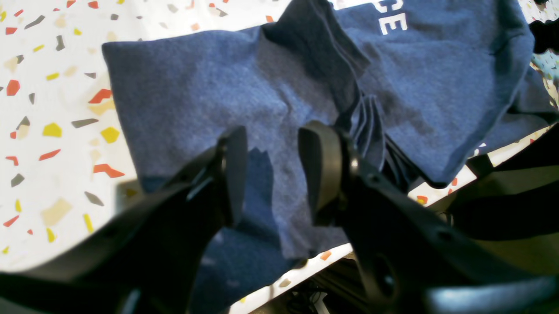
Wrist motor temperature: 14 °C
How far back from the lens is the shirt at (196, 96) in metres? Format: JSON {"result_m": 0.168}
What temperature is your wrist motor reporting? My wrist motor is reporting 14 °C.
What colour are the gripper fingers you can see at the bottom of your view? The gripper fingers are black.
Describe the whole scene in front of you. A dark blue-grey piece of fabric, which looks like a garment, lies spread and partly folded over a speckled surface. Part of some pale lettering shows on it near the top edge of the view. Two dark, blurry gripper fingers reach in from the bottom, and there are dark shapes and cables off to the right.
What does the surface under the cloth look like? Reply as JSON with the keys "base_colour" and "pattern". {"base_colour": "white", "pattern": "scattered multicoloured chips, like terrazzo"}
